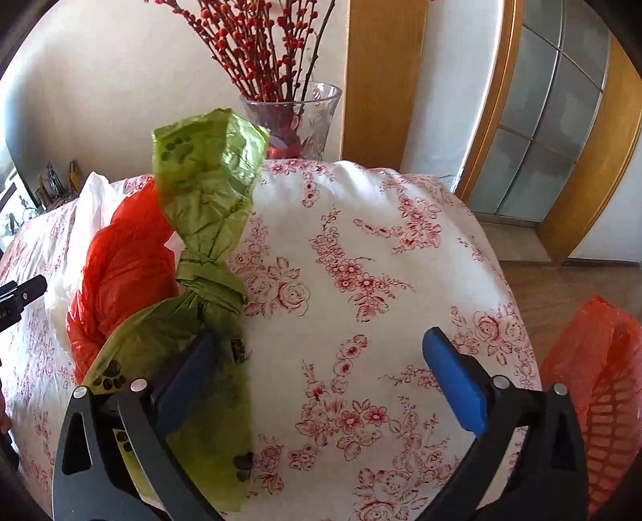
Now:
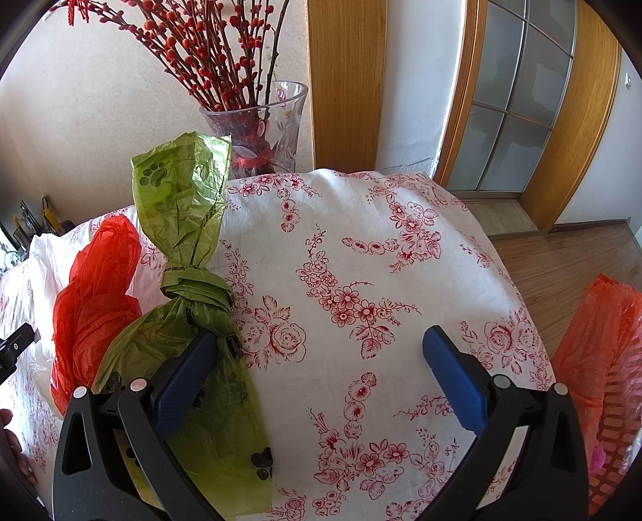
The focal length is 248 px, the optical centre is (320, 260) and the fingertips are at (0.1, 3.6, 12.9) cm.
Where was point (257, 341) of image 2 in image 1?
[266, 294]
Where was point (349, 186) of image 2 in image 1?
[366, 177]
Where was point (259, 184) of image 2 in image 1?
[287, 166]
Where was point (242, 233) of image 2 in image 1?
[267, 204]
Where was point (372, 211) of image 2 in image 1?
[383, 200]
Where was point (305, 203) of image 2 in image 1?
[326, 186]
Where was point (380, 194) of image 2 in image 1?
[391, 187]
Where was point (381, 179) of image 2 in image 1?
[395, 175]
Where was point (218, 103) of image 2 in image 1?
[257, 94]
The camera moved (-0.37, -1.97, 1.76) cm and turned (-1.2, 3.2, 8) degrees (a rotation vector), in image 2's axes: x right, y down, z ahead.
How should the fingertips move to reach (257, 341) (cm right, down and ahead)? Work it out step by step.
In image 1: (266, 294)
Lens distortion: too large to triangulate
Estimated depth ≈ 11.4 cm
Right of the camera ≈ -3.1 cm
Down from the camera ≈ 4.0 cm
From the fingertips = (right, down, depth) - fingertips = (-3.1, 4.0, 11.4) - (0.1, 3.6, 12.9) = (-3.2, 0.4, -1.5) cm
If I closed now, would that point be between the fingertips? maybe
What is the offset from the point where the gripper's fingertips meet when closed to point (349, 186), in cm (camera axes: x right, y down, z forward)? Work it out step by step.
In image 1: (366, 177)
Lens distortion: too large to triangulate
Estimated depth ≈ 15.3 cm
Right of the camera ≈ 1.9 cm
Down from the camera ≈ -4.8 cm
From the fingertips = (right, down, depth) - fingertips = (1.9, -4.8, 15.3) - (0.1, 3.6, 12.9) = (1.8, -8.4, 2.4) cm
If I closed now, would that point be between the fingertips? no
